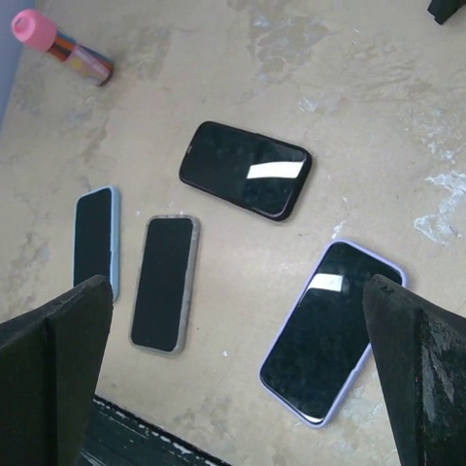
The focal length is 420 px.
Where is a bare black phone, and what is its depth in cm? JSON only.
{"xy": [242, 165], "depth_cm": 43.4}
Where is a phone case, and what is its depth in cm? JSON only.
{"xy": [336, 402], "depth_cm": 34.0}
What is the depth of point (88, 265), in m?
0.53
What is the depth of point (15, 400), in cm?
8.5
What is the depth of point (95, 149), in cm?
59.2
